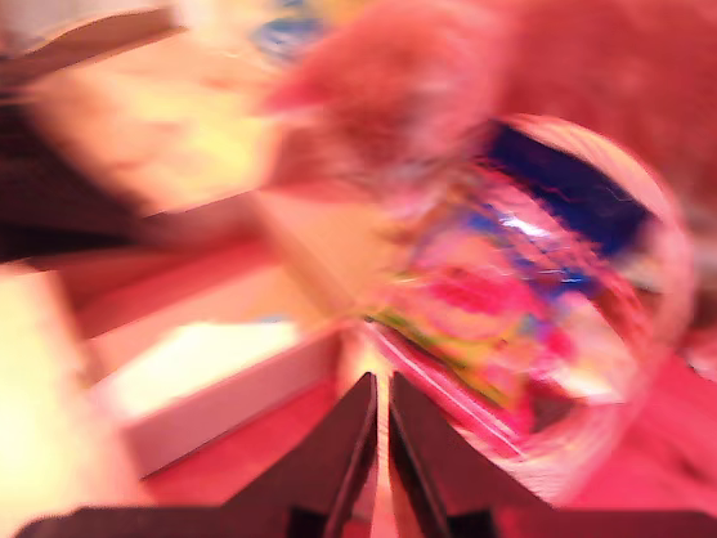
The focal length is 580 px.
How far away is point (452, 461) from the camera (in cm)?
9.0

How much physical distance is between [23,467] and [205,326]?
17.0 cm

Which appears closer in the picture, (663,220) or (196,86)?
(663,220)

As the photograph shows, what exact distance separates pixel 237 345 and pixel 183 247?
13.6cm

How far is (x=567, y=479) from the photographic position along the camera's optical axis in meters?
0.352

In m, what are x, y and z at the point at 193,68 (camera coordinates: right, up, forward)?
(-0.244, 0.297, 0.875)

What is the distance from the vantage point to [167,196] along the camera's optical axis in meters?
0.656

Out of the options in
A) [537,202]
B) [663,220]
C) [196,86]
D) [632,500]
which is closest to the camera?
[663,220]

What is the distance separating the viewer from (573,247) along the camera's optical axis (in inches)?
14.04

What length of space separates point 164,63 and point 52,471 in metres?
0.648

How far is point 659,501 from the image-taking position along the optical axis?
425 millimetres

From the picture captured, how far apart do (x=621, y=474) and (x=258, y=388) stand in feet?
0.930

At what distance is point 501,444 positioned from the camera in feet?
1.054

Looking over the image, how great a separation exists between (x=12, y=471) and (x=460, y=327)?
33.5 centimetres

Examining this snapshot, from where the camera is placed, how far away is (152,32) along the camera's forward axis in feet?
3.109

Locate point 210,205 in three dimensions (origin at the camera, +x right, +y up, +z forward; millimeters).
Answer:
(-144, 62, 571)

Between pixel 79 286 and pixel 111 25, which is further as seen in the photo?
pixel 111 25

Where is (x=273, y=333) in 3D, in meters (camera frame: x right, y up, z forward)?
(-0.076, -0.058, 0.521)

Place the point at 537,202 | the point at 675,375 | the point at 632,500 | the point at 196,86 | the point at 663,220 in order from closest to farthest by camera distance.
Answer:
the point at 663,220 < the point at 537,202 < the point at 632,500 < the point at 675,375 < the point at 196,86

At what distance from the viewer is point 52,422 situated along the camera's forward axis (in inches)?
17.87

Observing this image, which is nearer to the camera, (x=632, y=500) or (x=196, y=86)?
(x=632, y=500)

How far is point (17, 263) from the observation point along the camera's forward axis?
9.94 inches

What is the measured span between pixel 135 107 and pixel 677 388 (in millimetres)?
717
